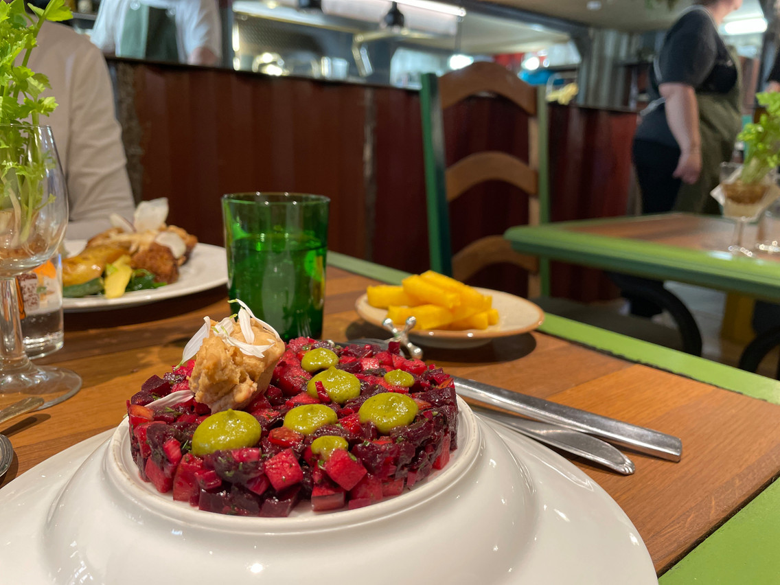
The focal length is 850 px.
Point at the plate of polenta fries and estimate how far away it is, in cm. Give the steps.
Location: (448, 310)
Opposite edges: (358, 300), (542, 320)
Span in pixels = sqrt((542 - 358)^2 + (320 - 300)^2) = 185 px
Physical span: about 15.4 cm
Depth = focal length * physical span / span in pixels = 850 * 15.4 / 185 = 70.8 cm
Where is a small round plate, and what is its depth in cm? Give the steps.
Location: (506, 326)
Opposite edges: (360, 315), (544, 320)
Span in pixels = sqrt((544 - 360)^2 + (320 - 315)^2) = 184 px
Physical span: about 15.4 cm
Depth = focal length * physical span / span in pixels = 850 * 15.4 / 184 = 71.1 cm
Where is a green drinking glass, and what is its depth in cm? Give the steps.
Location: (279, 258)
Opposite edges: (263, 193), (296, 336)
Span in pixels = sqrt((296 - 263)^2 + (336 - 193)^2) = 147 px
Physical span: about 11.6 cm
Depth = focal length * physical span / span in pixels = 850 * 11.6 / 147 = 67.1 cm
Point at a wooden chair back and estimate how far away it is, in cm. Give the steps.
Location: (483, 169)
Opposite edges: (476, 62), (528, 296)
Span in pixels = sqrt((528 - 476)^2 + (296 - 62)^2) = 240 px
Physical span: about 38.9 cm
Depth = focal length * physical span / span in pixels = 850 * 38.9 / 240 = 137.8 cm
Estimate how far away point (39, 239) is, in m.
0.559
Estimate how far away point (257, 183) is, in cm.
193.9
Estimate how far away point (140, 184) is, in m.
1.734
